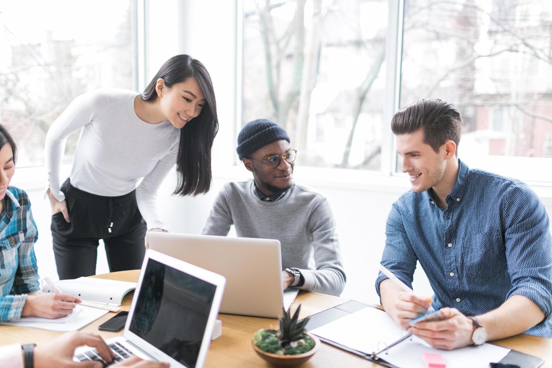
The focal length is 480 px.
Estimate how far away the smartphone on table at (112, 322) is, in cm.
134.2
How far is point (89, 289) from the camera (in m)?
1.57
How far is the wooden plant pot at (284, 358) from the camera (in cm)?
107.7
